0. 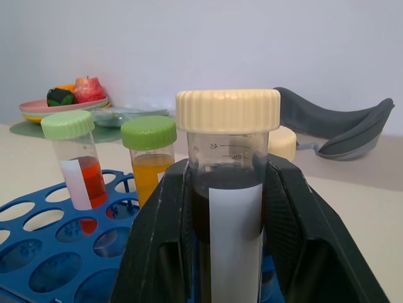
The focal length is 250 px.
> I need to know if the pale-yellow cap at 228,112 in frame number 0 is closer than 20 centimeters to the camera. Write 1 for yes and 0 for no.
1
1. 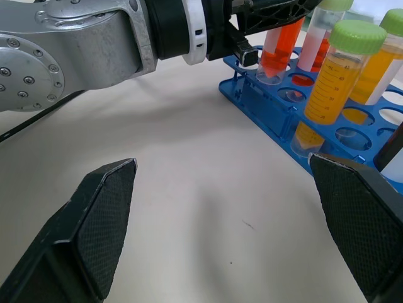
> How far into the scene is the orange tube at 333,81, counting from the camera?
19.1 centimeters
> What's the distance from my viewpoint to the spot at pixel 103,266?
6.7 centimeters
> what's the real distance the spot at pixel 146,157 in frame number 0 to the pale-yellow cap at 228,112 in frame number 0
9.3 centimeters
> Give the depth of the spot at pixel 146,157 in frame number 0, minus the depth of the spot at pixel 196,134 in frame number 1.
-10.4 centimeters
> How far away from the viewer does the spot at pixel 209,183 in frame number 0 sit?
7.6 centimeters
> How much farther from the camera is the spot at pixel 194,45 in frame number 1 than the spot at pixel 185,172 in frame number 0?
9.2 centimeters
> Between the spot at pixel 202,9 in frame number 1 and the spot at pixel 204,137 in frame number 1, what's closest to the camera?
the spot at pixel 202,9 in frame number 1
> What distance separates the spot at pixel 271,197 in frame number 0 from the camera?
7.8 centimeters
